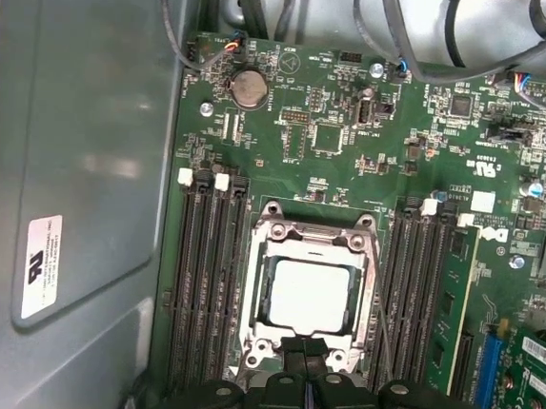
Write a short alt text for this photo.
A gripper reaches toward a processor socket on a green motherboard.

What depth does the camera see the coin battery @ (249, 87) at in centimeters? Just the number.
21.6

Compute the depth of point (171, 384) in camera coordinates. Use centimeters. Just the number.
23.6

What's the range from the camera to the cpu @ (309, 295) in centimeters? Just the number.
22.0

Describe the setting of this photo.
Inside an open metal computer case.

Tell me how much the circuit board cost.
Can't tell from the photo.

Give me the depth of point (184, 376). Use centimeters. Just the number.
23.5

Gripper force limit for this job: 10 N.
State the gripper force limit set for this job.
10 N

